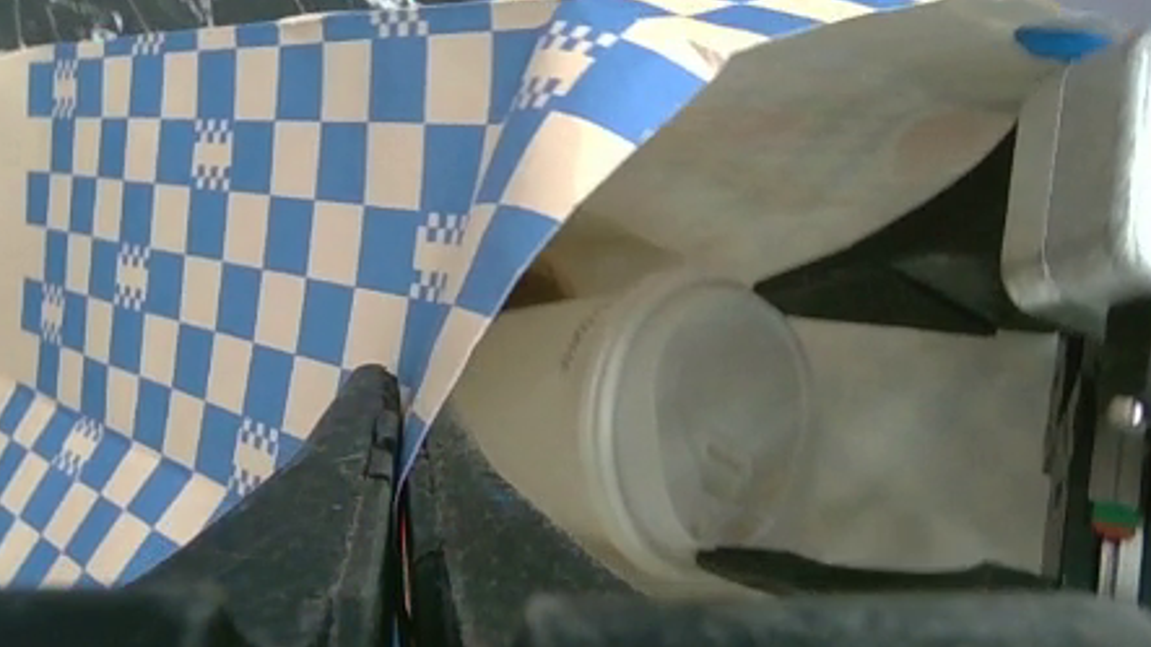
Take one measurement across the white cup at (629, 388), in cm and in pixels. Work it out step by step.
Actual size ≈ 9.1 cm
Edge pixels: (529, 310), (781, 506)
Size in the image = sqrt((781 - 529)^2 + (506 - 310)^2) = 319 px
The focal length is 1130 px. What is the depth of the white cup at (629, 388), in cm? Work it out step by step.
Distance = focal length * actual size / size in the image = 1130 * 9.1 / 319 = 32.2 cm
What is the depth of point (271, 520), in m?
0.09
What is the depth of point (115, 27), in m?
0.45
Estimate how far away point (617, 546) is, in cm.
29.9
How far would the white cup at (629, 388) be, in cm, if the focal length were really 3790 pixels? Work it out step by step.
Distance = focal length * actual size / size in the image = 3790 * 9.1 / 319 = 108.1 cm
